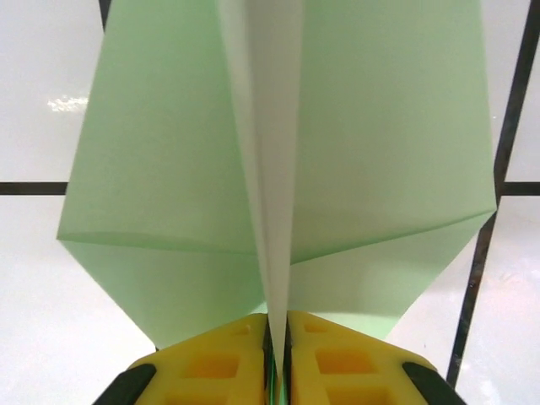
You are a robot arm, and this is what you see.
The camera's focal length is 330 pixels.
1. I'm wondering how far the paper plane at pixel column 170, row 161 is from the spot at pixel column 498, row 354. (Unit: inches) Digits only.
4.8
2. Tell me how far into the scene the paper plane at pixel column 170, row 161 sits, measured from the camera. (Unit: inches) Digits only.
3.5
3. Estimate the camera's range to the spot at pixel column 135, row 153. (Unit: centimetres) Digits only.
8.8
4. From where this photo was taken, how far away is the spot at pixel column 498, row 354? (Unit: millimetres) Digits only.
111
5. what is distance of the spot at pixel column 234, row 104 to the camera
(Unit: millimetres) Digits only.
85
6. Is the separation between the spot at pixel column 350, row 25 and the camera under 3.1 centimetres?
No
